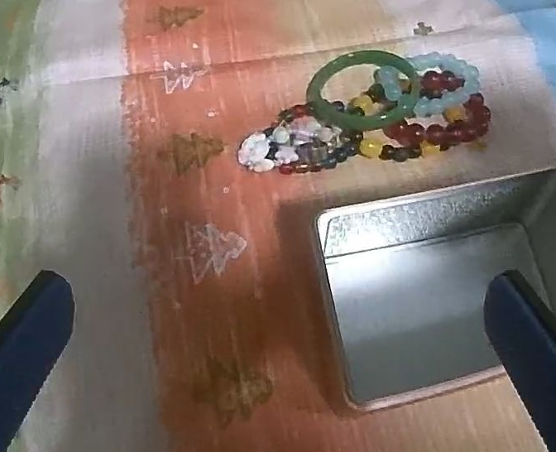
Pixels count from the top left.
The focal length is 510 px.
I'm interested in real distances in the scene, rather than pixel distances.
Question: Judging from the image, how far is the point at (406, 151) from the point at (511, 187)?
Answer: ~91 millimeters

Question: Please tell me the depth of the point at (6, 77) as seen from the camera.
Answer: ~343 millimeters

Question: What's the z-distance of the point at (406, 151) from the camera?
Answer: ~323 millimeters

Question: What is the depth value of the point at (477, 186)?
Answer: ~238 millimeters

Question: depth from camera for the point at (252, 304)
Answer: ~277 millimeters

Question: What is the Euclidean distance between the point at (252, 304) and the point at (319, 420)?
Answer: ~73 millimeters

